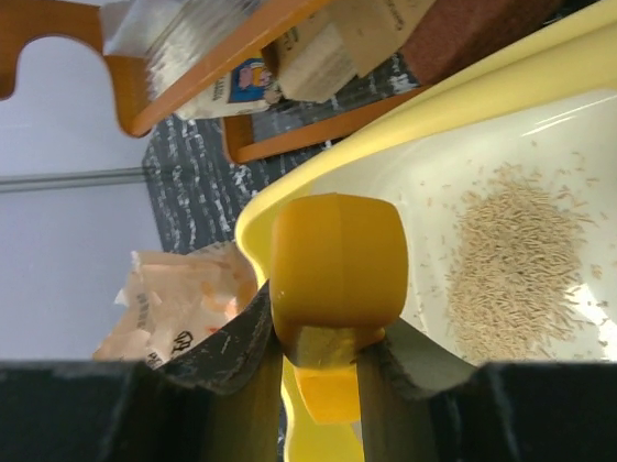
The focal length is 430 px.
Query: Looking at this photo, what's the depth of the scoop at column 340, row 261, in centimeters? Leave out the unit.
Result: 8
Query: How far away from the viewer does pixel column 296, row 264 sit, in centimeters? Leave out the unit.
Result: 8
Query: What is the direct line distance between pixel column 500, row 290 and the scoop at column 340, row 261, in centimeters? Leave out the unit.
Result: 28
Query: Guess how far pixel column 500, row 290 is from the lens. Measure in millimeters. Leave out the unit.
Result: 319
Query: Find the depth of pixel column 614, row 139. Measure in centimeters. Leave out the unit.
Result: 25
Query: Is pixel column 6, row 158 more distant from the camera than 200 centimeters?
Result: no
